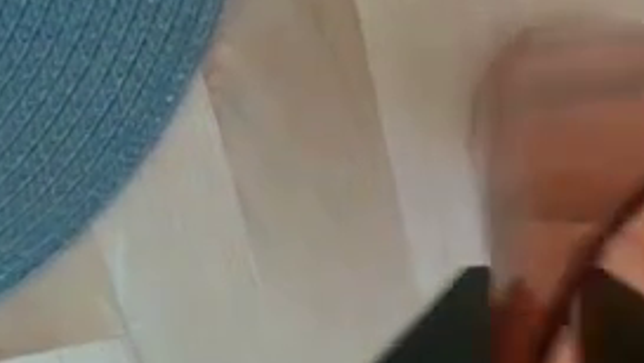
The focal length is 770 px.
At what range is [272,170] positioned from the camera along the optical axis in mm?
237

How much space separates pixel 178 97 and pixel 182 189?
1.10 inches

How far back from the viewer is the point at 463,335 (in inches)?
3.19

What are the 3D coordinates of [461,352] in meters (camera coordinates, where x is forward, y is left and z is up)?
(0.077, -0.014, -0.017)

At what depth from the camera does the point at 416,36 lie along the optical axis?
0.23 meters

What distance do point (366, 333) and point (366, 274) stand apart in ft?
0.07

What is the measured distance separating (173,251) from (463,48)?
0.352ft

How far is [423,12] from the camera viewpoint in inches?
8.77

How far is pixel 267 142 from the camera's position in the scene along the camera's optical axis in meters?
0.23

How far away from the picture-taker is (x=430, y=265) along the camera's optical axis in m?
0.24

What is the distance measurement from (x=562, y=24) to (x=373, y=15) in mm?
57

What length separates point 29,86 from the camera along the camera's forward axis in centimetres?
22.8

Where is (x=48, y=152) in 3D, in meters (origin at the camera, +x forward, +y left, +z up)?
(0.233, 0.076, 0.008)

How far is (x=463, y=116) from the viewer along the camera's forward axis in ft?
0.76

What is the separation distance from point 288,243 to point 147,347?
5.6 cm

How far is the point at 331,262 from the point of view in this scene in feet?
0.80

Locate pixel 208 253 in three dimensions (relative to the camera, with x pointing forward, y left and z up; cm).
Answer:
(24.4, 3.4, -2.2)
